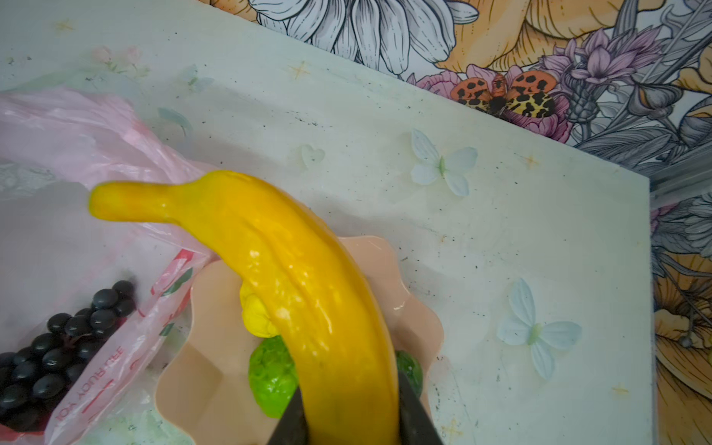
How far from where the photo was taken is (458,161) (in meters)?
0.389

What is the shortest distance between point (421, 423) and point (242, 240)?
6.6 cm

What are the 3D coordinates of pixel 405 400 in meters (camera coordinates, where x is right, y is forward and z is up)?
(0.015, 0.073, -0.049)

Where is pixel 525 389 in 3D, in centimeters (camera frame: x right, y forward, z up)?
(20.6, 30.4, -19.0)

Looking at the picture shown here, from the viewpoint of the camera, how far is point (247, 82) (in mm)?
385

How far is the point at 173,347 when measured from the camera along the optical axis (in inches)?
10.66

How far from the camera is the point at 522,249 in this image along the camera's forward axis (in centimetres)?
35.9

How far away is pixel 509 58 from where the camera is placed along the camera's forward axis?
361mm

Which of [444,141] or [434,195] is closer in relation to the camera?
[434,195]

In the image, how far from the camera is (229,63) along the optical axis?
1.283ft

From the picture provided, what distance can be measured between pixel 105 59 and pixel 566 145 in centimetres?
69.0

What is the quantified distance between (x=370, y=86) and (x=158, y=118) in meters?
0.299

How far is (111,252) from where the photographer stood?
292 mm

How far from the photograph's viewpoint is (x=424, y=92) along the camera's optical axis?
0.420m

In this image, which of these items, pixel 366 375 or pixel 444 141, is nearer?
pixel 366 375

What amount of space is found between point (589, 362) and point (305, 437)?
0.422m

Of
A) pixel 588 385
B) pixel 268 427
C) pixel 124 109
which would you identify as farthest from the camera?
pixel 588 385

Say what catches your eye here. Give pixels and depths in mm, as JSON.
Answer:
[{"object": "yellow banana", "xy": [272, 251], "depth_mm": 69}]
